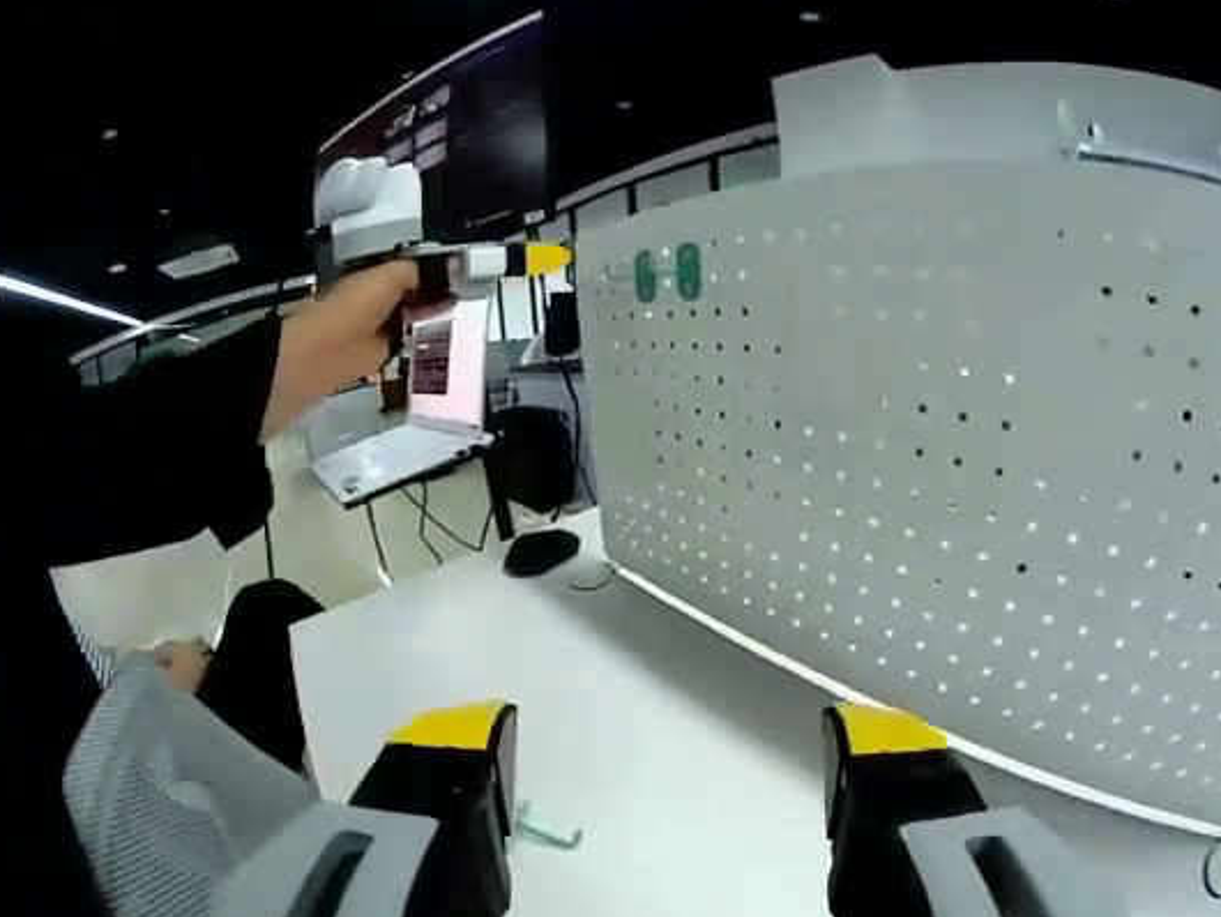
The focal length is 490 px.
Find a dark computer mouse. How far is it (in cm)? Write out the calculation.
Position in the image: (533, 554)
Opposite edges: (506, 561), (579, 543)
Size in pixels = √((579 - 506)² + (561 - 543)²) = 75 px
Actual size ≈ 9.6 cm
Depth = focal length × actual size / size in pixels = 490 × 9.6 / 75 = 62.7 cm
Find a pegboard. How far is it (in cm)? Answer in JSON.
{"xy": [998, 438], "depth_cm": 21.1}
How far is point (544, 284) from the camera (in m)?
4.532
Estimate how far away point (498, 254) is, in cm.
29.8
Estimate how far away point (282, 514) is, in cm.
289.6
